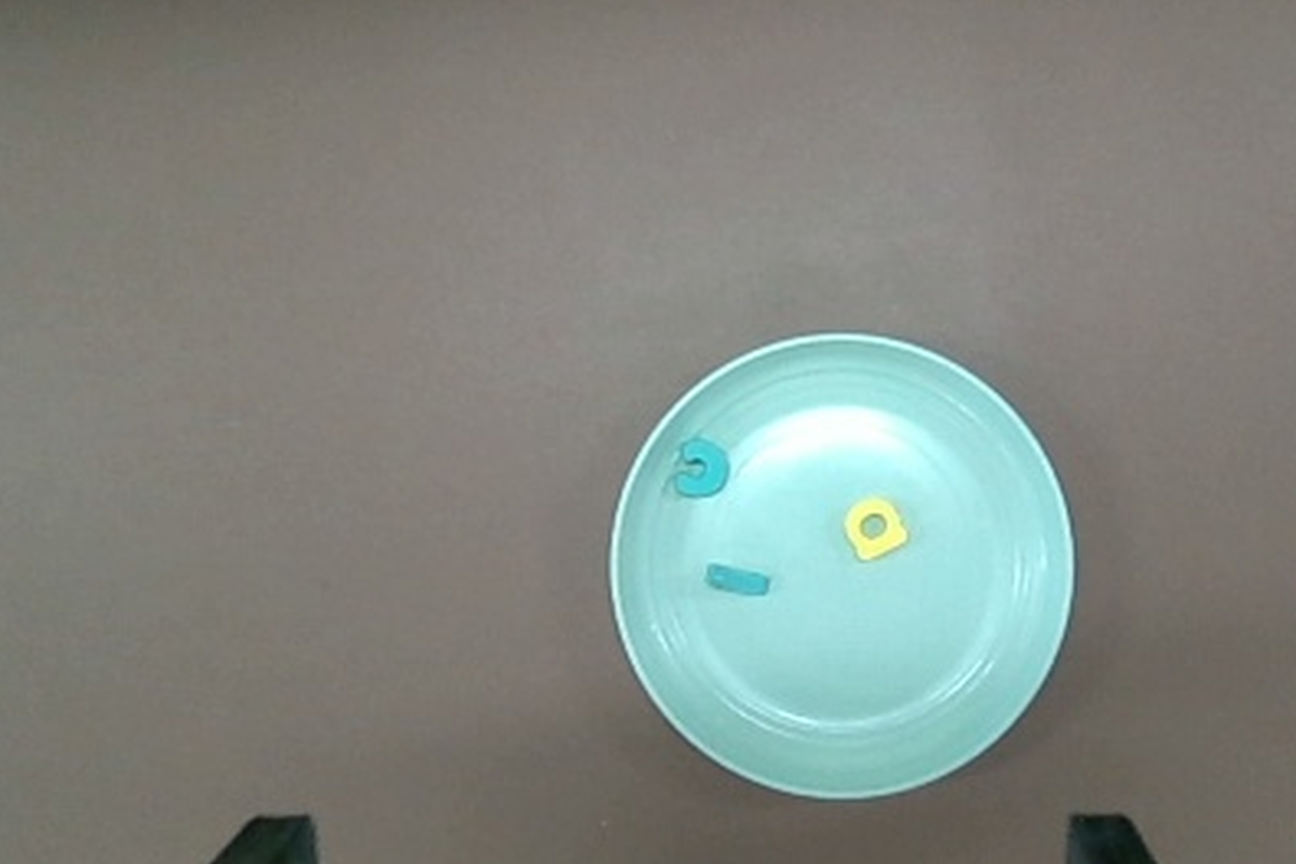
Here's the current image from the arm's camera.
Q: is the green plate thinner than 30 centimetres across
True or false?
A: True
Q: Along the viewing direction, how far away is the green plate (cm)?
A: 55.8 centimetres
